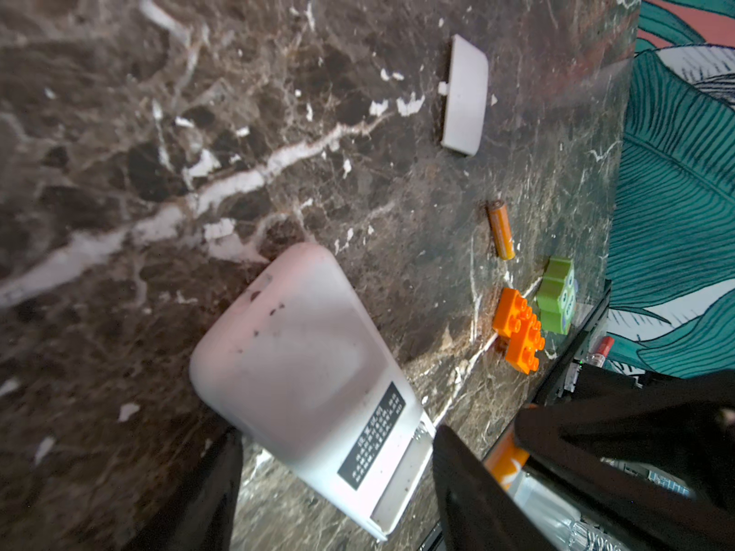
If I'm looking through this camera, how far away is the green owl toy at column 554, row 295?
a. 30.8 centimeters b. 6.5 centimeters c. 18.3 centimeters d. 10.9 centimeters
a. 30.8 centimeters
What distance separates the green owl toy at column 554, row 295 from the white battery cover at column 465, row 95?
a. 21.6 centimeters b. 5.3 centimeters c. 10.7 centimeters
a. 21.6 centimeters
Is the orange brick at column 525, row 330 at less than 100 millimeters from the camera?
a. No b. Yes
a. No
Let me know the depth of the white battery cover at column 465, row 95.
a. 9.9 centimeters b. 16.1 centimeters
b. 16.1 centimeters
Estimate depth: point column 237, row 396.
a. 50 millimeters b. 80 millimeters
b. 80 millimeters
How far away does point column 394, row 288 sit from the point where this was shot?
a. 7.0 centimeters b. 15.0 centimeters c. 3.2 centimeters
b. 15.0 centimeters
